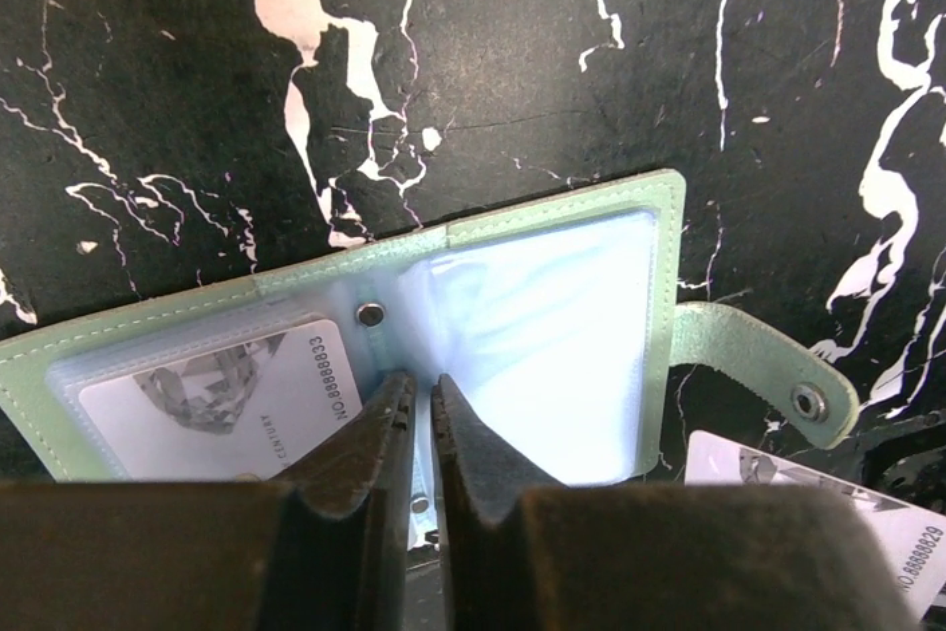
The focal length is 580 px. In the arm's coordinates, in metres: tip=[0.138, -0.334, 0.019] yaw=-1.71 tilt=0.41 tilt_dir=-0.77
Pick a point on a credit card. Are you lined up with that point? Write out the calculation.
Credit card: at (911, 535)
Going straight down, the gripper lands at: (418, 381)
Offset right in the picture ≈ 0.090 m
Offset up in the picture ≈ -0.009 m
Picture right, in the arm's axes = (cos(yaw), sin(yaw)) = (cos(-1.71), sin(-1.71)) = (-0.139, -0.990)
Picture up, in the arm's axes = (-sin(yaw), cos(yaw)) = (0.990, -0.139)
Move = offset right × picture right + offset up × picture up = 0.090 × (-0.139, -0.990) + (-0.009) × (0.990, -0.139) = (-0.021, -0.088) m
New position = tip + move = (0.138, -0.334) + (-0.021, -0.088) = (0.117, -0.422) m
Length of the move = √((-0.021)² + (-0.088)²) = 0.090 m
Lined up (within 0.02 m)? 0.090 ≥ 0.02, so no
